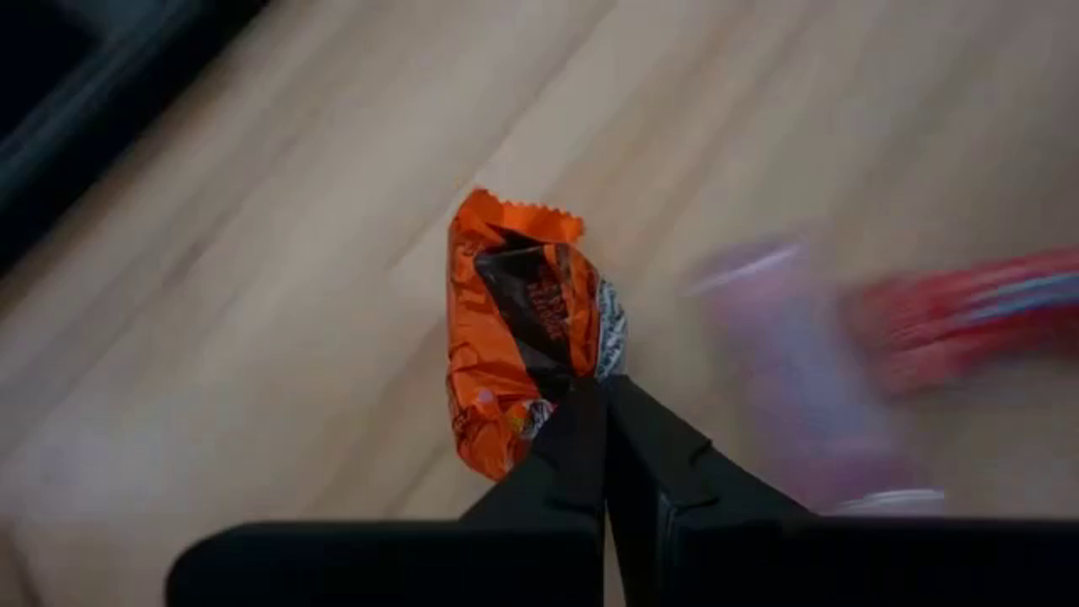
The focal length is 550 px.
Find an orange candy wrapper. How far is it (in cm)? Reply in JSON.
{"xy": [533, 311], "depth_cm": 11.2}
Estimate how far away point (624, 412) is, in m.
0.086
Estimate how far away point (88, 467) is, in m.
0.156
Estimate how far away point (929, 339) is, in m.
0.103
